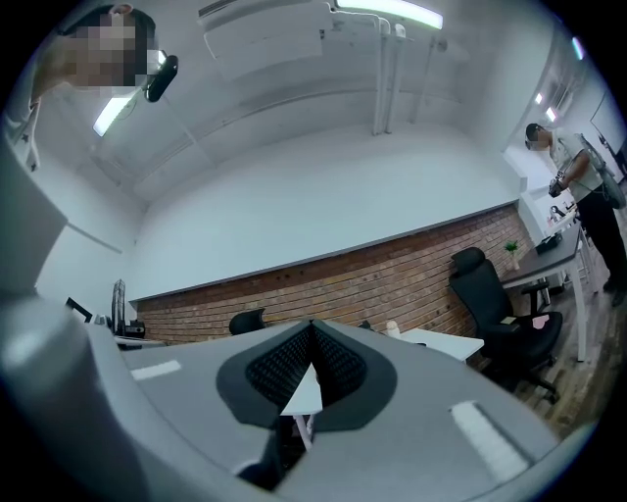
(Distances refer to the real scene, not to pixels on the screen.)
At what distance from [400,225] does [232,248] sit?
1.317m

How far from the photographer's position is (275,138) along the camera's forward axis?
5.181ft

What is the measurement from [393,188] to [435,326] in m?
1.137

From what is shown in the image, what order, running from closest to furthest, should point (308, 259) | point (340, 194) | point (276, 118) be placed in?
point (308, 259) → point (340, 194) → point (276, 118)

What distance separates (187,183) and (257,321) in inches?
85.97

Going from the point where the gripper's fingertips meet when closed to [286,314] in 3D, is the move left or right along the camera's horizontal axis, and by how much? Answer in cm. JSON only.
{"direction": "left", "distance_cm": 19.1}

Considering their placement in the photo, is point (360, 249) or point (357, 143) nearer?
point (360, 249)

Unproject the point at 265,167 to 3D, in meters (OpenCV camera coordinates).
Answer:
(-0.533, -0.903, 1.458)

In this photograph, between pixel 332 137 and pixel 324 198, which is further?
pixel 332 137

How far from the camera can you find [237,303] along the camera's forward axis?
1100 millimetres

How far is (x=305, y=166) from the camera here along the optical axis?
1.372 metres

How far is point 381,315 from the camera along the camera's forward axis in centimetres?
92.2

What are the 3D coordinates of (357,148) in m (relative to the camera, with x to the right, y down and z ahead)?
(0.471, -1.099, 1.394)

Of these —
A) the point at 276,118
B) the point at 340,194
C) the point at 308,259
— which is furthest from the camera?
the point at 276,118

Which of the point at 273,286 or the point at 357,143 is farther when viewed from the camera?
the point at 357,143

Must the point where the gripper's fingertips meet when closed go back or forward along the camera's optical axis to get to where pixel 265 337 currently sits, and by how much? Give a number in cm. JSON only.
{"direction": "back", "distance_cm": 2.9}

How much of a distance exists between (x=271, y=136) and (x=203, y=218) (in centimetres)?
126.4

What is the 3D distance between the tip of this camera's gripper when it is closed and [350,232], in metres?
0.977

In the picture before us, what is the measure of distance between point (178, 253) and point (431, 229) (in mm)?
2407

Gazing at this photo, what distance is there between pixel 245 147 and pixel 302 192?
115.5cm

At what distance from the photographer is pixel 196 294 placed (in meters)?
1.181

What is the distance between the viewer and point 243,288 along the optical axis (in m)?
1.141

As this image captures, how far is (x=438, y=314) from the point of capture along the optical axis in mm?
842

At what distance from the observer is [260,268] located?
1.029m

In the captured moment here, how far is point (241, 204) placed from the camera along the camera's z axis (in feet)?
4.229

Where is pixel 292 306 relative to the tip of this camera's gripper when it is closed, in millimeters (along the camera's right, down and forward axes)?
(-149, 363, 931)

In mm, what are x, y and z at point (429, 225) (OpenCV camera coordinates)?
(890, -189, 962)
